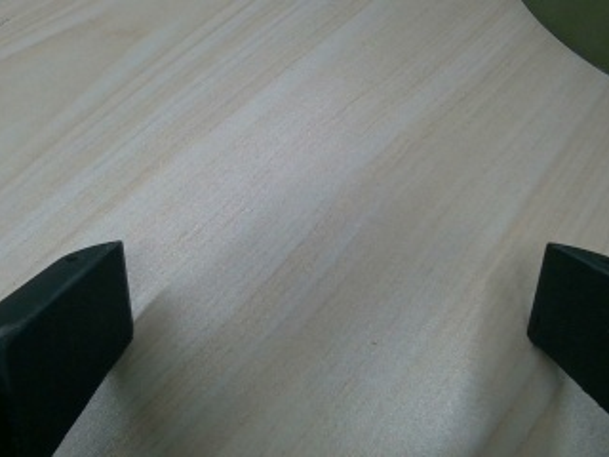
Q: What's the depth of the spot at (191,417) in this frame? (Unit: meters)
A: That's 0.090 m.
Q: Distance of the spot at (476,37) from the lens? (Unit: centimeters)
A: Estimated at 14.6 cm.
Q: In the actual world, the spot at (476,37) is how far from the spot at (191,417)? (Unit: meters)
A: The distance is about 0.149 m.
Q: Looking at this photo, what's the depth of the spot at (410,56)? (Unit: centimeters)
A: Approximately 14.1 cm.
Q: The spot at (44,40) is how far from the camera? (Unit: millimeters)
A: Estimated at 141 mm.
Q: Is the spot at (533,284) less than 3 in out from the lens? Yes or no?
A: no
